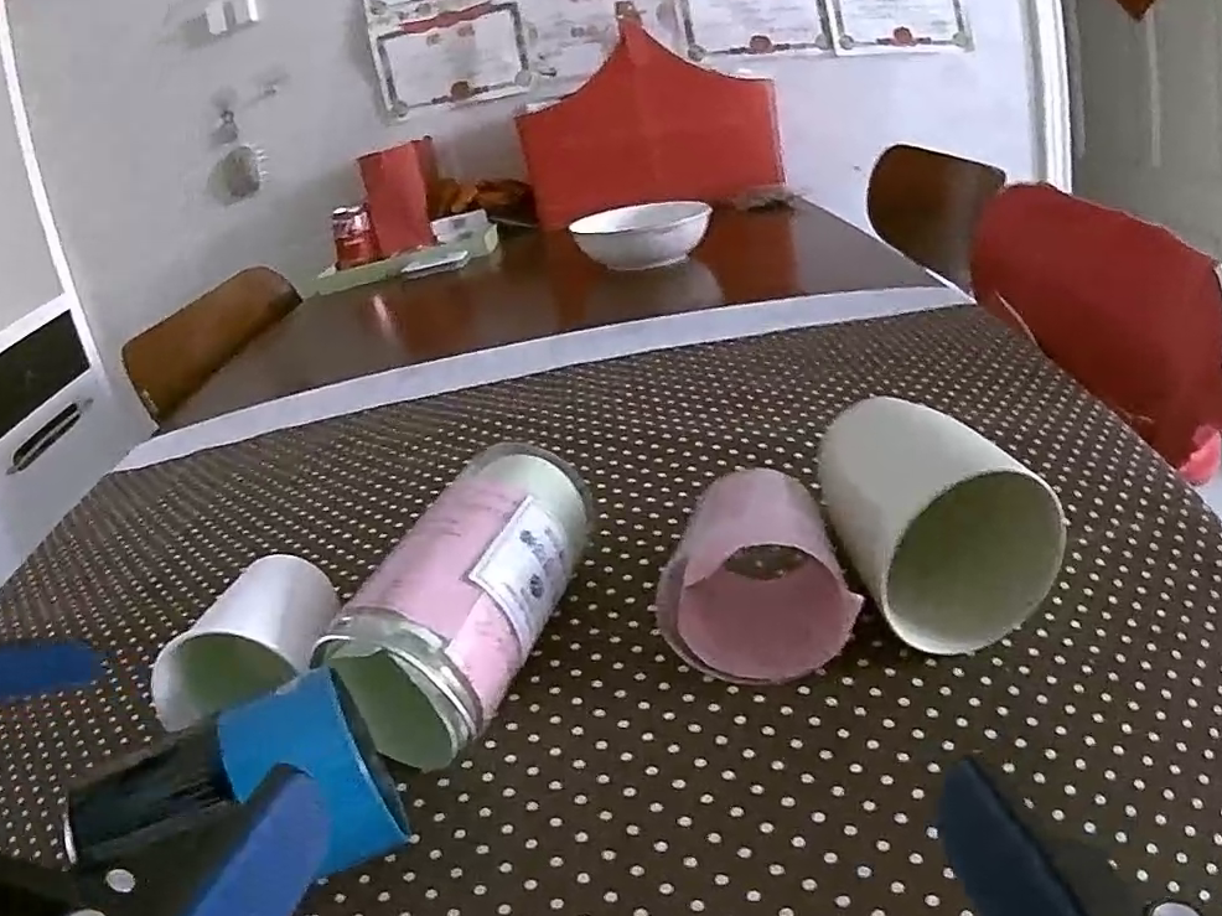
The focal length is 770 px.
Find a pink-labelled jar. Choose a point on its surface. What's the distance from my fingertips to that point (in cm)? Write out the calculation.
Where the fingertips would meet: pixel (635, 764), depth: about 12.9 cm
Pink-labelled jar: pixel (429, 643), depth: about 24.9 cm
Ahead = object depth - fingertip depth = 24.9 - 12.9 = 12.0 cm
Right of the fingertips: about -6.8 cm
Down from the fingertips: about -0.6 cm
Total distance = sqrt(ahead^2 + right^2 + down^2) = sqrt(12.0^2 + (-6.8)^2 + (-0.6)^2) = 13.8 cm
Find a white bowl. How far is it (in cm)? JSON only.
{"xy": [636, 236], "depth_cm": 80.0}
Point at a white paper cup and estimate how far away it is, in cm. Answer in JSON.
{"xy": [250, 643], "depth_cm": 25.3}
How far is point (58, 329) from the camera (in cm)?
126.4
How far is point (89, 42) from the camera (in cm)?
100.3
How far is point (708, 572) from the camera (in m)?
0.27
